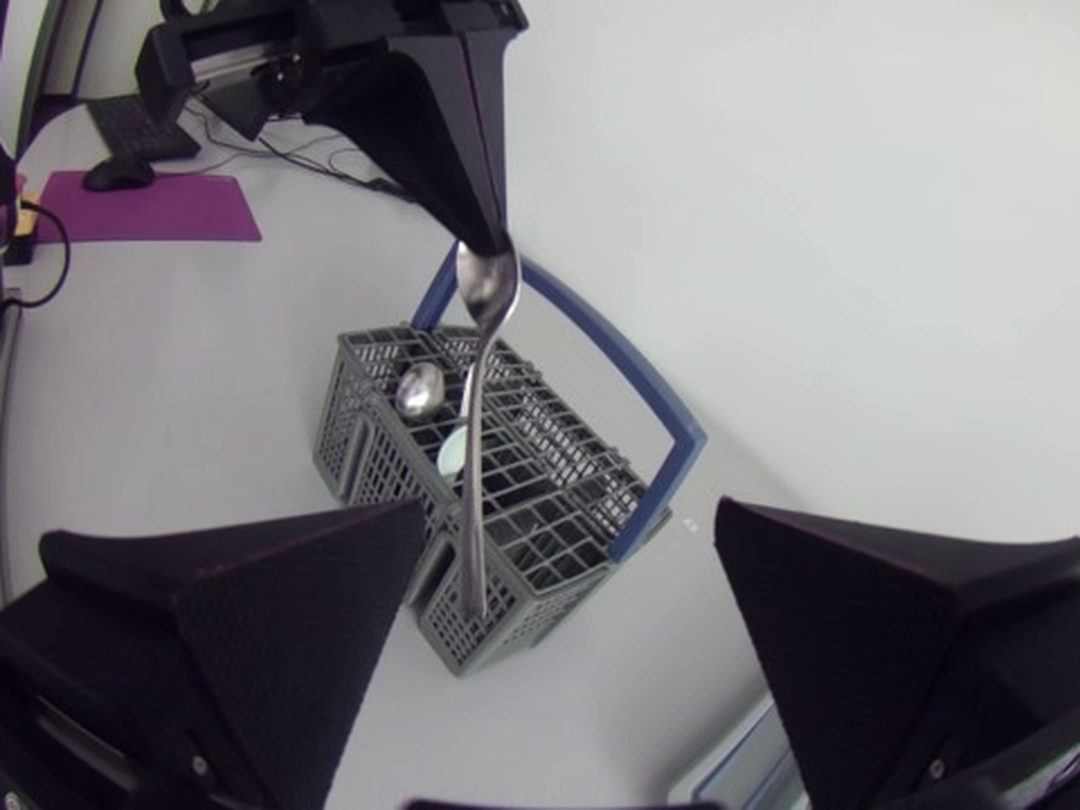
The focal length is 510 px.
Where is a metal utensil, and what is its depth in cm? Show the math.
Location: (424, 383)
Edge pixels: (419, 363), (419, 419)
Apparent size = 419 - 363 = 56 px
Actual size ~ 3.3 cm
Depth = focal length * actual size / apparent size = 510 * 3.3 / 56 = 30.1 cm
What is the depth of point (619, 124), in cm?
88.7
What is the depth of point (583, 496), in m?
0.312
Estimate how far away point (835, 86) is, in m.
0.638
